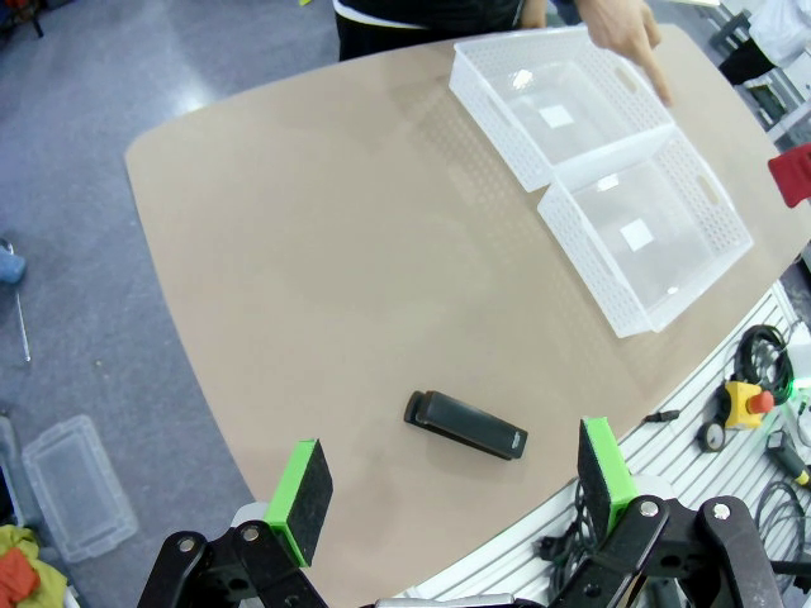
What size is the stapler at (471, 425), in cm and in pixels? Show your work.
Physical span: about 12.4 cm
Edge pixels: (408, 401), (525, 446)
Span in the image = sqrt((525 - 408)^2 + (446 - 401)^2) = 125 px
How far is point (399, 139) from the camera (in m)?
0.545
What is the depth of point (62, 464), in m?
1.105
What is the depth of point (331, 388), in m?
0.442
